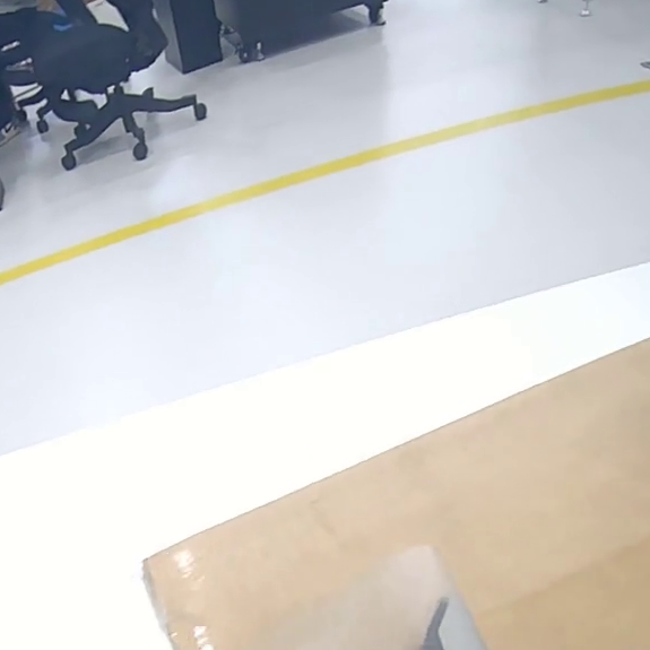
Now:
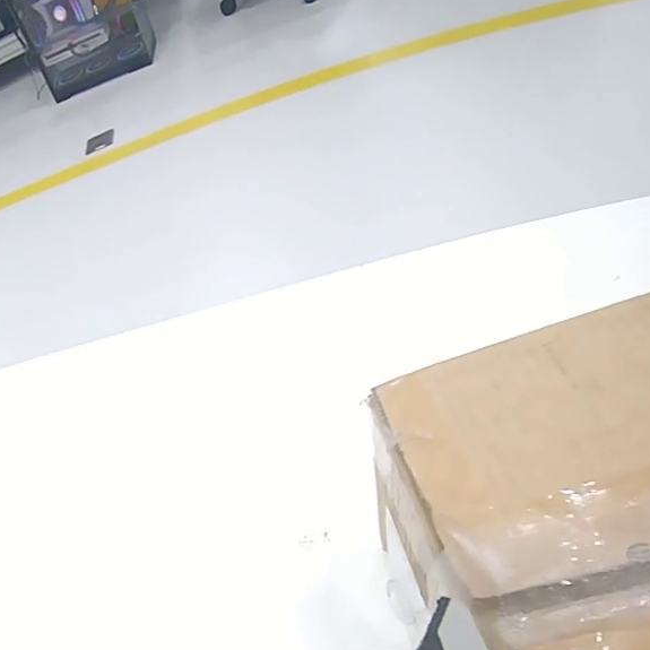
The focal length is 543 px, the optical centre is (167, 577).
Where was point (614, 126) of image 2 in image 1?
[405, 255]
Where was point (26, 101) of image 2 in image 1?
out of view
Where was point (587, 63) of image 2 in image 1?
[378, 204]
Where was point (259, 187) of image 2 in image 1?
[106, 318]
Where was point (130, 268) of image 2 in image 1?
out of view
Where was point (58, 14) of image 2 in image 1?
out of view
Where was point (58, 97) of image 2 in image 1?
out of view
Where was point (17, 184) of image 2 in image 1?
out of view
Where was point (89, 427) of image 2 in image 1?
out of view
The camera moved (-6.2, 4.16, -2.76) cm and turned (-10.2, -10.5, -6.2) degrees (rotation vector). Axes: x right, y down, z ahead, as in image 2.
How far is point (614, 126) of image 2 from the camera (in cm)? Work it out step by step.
Match in image 1: (405, 255)
Lens distortion: too large to triangulate
Estimated depth ≈ 121.1 cm
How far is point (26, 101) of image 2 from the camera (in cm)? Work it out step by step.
Match in image 1: out of view, so can't triangulate
Estimated depth ≈ 235.0 cm
